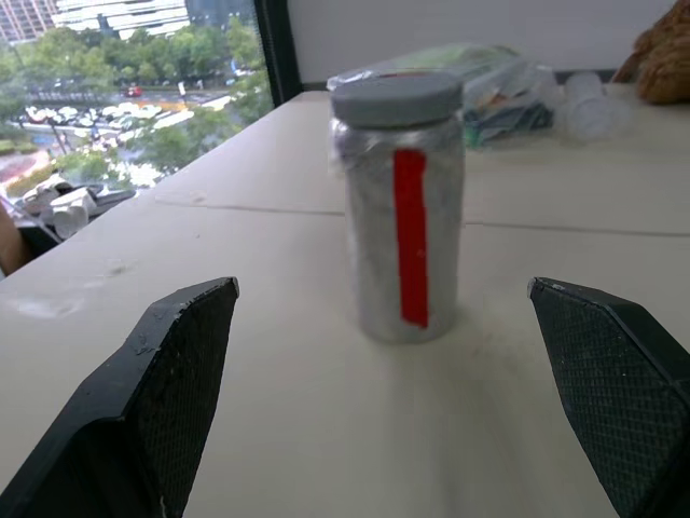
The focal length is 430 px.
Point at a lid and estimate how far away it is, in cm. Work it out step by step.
Position in the image: (397, 98)
Edges: (332, 106), (462, 95)
Size in the image = √((462 - 332)² + (106 - 95)²) = 130 px
Real size ≈ 4.4 cm
Depth = focal length · real size / size in the image = 430 · 4.4 / 130 = 14.6 cm
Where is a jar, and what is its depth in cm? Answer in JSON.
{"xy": [401, 210], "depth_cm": 14.8}
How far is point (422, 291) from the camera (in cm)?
16.5
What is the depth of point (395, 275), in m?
0.16
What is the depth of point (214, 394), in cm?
8.0
